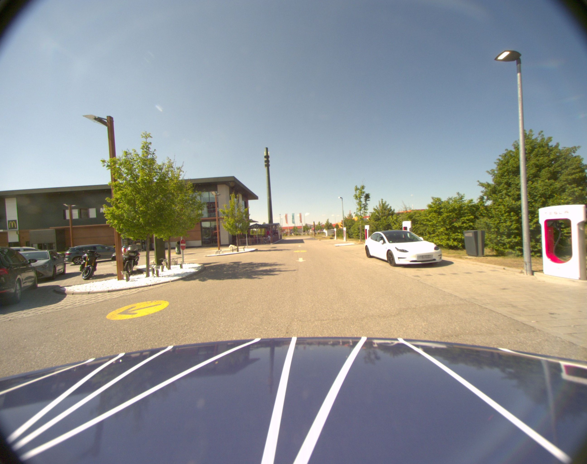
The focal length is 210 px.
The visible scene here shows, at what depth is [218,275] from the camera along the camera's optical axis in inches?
332

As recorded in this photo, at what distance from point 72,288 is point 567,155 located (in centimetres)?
2124

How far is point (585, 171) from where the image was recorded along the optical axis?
29.9 feet

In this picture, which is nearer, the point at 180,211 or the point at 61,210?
the point at 180,211

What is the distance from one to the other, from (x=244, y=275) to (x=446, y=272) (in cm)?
747

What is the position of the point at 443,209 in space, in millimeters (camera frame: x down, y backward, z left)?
(-1450, -12246, -8822)

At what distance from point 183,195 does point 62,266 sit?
8.65 m

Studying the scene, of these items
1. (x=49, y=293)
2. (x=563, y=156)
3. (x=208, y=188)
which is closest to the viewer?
(x=49, y=293)

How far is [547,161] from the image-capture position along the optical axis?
370 inches

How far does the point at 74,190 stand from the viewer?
90.3 ft

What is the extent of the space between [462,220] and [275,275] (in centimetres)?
1046

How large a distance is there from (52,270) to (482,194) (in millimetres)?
21925

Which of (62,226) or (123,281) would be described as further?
(62,226)

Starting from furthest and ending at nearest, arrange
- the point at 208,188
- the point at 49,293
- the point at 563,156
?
1. the point at 208,188
2. the point at 563,156
3. the point at 49,293

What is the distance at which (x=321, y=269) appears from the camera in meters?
9.04

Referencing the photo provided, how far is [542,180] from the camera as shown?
30.0ft

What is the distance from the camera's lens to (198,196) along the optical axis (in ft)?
32.1

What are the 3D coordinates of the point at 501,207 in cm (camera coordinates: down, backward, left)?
(-104, -809, -813)

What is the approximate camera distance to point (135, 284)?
735 centimetres

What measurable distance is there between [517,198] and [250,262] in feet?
45.2

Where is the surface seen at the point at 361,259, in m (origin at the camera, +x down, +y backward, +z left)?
(1.40, -11.36, -3.69)

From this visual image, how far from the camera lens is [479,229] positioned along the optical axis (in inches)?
390
